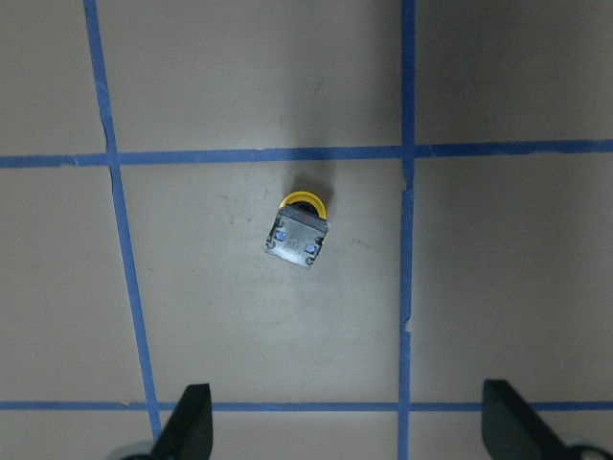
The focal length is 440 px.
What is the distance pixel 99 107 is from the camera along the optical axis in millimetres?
320

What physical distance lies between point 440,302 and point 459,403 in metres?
0.10

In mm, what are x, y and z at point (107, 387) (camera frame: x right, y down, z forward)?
(-175, 135, 386)

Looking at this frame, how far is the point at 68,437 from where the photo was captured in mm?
401

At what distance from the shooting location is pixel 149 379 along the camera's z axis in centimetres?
38.3

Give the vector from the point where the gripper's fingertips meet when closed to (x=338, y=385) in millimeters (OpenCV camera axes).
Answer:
(12, 72, 214)

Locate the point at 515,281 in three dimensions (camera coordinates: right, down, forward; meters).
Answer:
(0.159, 0.038, 0.342)

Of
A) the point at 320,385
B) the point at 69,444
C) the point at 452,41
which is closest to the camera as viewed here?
the point at 452,41

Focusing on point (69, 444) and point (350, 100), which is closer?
point (350, 100)

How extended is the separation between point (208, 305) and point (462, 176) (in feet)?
0.72

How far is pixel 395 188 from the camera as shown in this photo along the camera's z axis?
32.9cm

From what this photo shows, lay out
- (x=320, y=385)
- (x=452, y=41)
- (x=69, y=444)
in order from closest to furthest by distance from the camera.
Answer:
1. (x=452, y=41)
2. (x=320, y=385)
3. (x=69, y=444)

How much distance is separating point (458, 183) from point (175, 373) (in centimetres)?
27.7

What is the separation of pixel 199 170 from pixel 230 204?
3.4 cm

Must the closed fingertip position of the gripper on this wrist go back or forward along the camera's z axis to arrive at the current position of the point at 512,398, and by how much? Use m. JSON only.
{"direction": "back", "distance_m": 0.030}

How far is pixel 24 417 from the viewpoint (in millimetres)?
397

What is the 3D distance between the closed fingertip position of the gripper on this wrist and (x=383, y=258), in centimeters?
19.1

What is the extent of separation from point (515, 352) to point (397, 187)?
0.552 ft

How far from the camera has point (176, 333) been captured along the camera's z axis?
0.37 metres

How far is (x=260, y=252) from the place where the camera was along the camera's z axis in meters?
0.34

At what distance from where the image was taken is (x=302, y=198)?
1.080ft

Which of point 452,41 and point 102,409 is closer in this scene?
point 452,41

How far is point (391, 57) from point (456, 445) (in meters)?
0.33

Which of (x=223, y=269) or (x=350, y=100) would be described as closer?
(x=350, y=100)

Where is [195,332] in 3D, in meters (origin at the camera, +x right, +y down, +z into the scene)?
(-0.093, 0.082, 0.365)

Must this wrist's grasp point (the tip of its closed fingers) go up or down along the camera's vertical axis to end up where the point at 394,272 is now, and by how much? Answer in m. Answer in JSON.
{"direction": "up", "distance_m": 0.026}

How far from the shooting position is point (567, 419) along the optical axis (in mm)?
381
